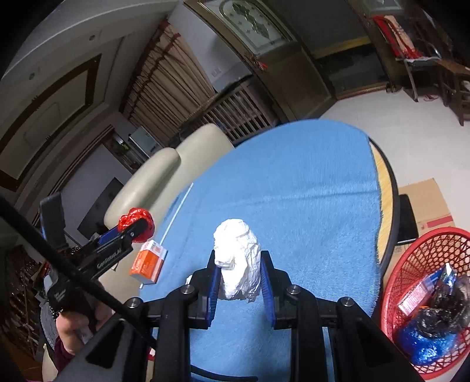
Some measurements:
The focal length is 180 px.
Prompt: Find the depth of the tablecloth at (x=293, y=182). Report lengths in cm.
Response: around 42.6 cm

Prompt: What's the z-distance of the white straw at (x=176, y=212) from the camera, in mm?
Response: around 804 mm

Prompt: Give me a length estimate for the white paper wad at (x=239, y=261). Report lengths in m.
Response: around 0.052 m

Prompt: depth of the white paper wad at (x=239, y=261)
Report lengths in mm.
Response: around 104 mm

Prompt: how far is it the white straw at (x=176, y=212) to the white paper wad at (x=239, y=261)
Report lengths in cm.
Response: around 75.5 cm

